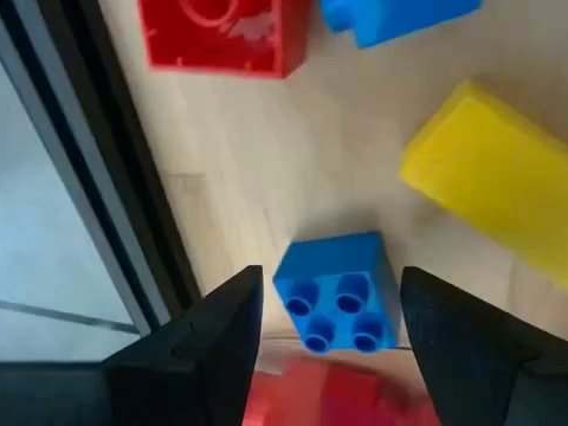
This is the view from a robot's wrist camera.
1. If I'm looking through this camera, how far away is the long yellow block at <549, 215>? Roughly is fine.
approx. 0.08 metres
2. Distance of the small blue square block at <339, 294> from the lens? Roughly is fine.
approx. 0.10 metres
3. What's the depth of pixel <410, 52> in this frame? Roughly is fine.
approx. 0.09 metres
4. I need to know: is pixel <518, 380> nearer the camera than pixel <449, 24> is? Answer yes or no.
yes
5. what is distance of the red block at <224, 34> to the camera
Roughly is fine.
approx. 0.08 metres
